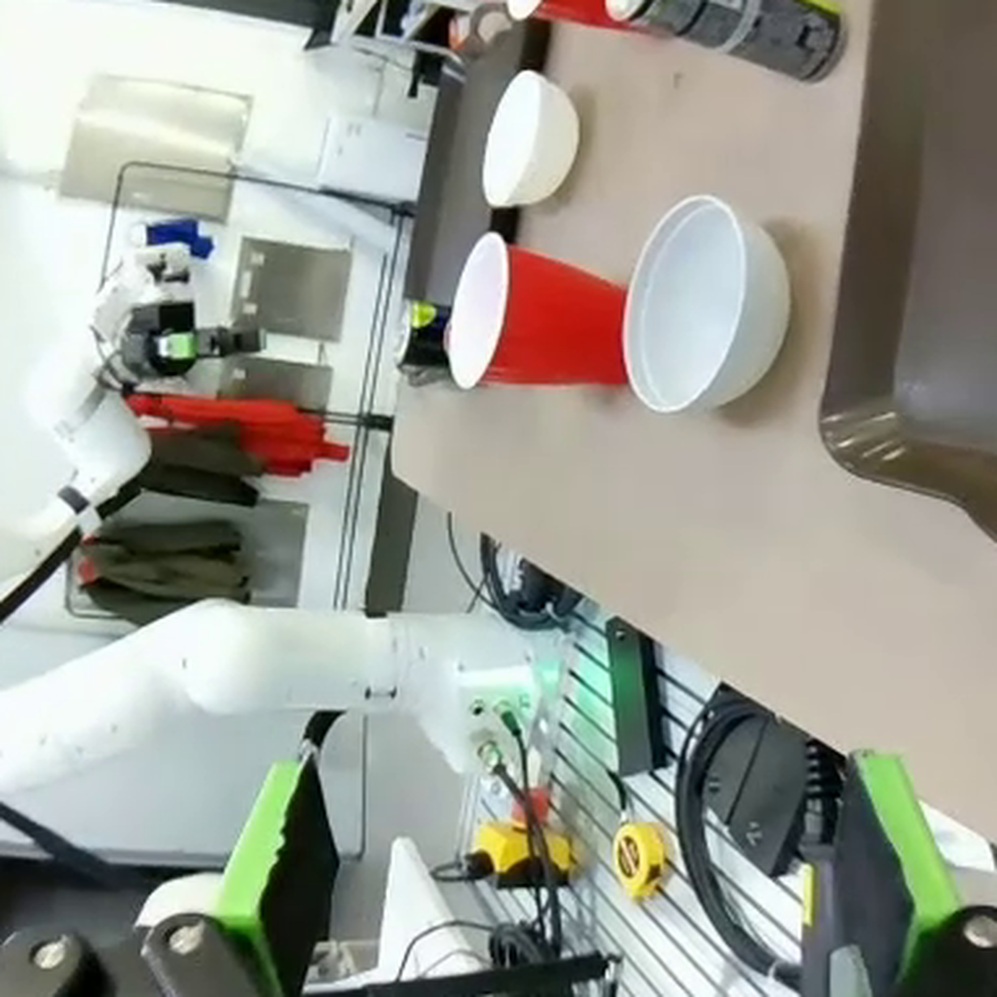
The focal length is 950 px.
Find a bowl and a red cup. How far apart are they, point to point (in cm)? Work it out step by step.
Bowl: pixel (677, 319), depth ≈ 52.5 cm
Red cup: pixel (538, 319), depth ≈ 55.3 cm
Offset across the image ≈ 7.9 cm
Depth offset = 55.3 - 52.5 = 2.8 cm
Straight-line distance = √(offset across the image² + depth offset²) = √(7.9² + 2.8²) = 8.4 cm
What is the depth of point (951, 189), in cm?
36.3
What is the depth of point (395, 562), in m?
4.22
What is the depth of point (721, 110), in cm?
53.9
